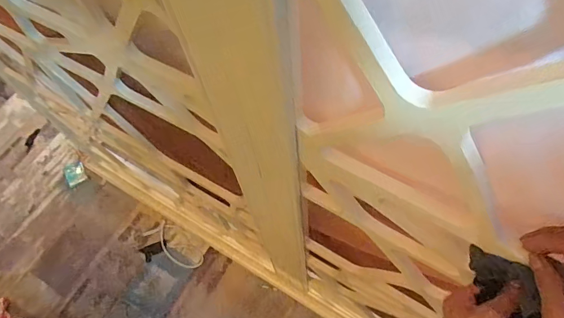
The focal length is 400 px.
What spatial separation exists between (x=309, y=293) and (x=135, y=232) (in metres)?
0.664

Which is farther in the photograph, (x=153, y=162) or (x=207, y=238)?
(x=207, y=238)

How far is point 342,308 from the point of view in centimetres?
119.6

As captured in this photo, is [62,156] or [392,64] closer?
[392,64]

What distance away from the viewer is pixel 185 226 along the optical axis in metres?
1.427

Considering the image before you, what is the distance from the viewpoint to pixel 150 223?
1.453 metres

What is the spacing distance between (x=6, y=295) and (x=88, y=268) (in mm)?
266

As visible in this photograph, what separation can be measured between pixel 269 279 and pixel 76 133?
0.782m

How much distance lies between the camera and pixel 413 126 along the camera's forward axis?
13.82 inches

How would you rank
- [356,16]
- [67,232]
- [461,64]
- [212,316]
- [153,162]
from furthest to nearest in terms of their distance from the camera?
[67,232] > [212,316] > [153,162] > [461,64] > [356,16]

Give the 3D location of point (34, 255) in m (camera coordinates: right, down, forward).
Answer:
(-0.872, 0.339, 1.407)

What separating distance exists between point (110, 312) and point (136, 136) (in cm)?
75.2

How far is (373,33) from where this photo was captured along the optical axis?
0.256 m

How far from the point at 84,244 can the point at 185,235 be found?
1.193ft

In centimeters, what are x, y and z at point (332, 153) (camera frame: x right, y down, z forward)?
(5.4, -0.5, 42.5)

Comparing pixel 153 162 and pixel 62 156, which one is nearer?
pixel 153 162

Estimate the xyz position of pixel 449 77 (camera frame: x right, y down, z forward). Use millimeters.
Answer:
(121, -59, 288)

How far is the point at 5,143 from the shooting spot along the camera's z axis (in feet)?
5.552

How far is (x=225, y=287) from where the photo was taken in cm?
133.3

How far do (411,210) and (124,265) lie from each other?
1236mm

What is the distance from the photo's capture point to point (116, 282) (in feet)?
4.506

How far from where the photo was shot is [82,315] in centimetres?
132.9

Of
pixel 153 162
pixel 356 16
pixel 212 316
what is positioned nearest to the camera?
pixel 356 16
